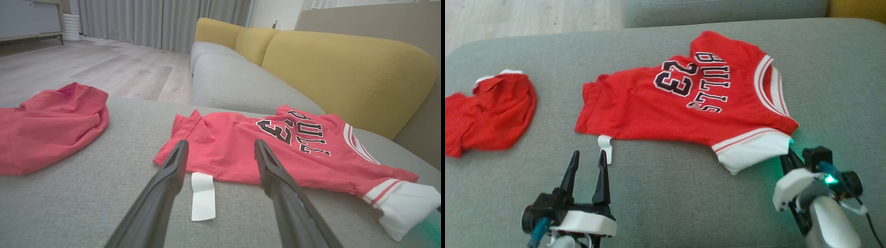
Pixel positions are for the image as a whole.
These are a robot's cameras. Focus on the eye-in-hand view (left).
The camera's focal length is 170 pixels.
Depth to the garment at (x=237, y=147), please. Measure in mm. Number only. 254
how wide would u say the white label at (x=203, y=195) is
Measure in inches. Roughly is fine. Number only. 1
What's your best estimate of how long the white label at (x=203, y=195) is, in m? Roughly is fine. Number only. 0.05
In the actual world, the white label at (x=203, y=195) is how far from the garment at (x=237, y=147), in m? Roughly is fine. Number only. 0.09
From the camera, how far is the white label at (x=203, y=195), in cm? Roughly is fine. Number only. 19
